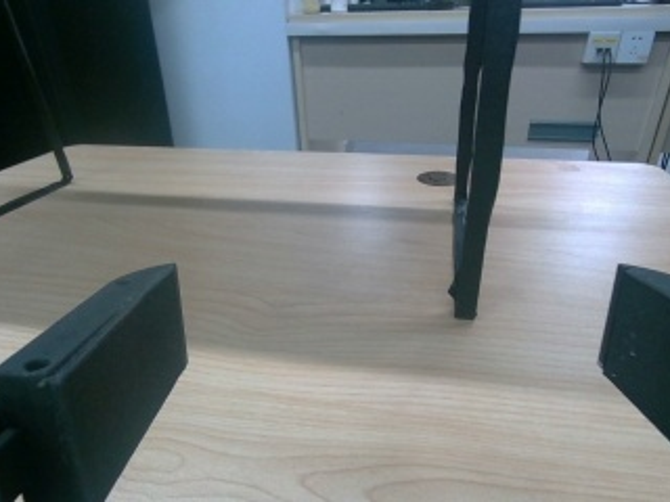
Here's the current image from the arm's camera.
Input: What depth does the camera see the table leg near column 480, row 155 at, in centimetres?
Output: 21.6 cm
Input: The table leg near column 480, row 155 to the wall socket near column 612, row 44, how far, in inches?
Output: 56.2 in
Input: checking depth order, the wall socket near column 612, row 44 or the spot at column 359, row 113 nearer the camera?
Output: the wall socket near column 612, row 44
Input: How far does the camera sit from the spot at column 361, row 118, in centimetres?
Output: 161.4 cm
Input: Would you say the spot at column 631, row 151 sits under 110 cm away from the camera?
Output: nope
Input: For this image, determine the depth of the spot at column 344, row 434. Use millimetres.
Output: 203 mm
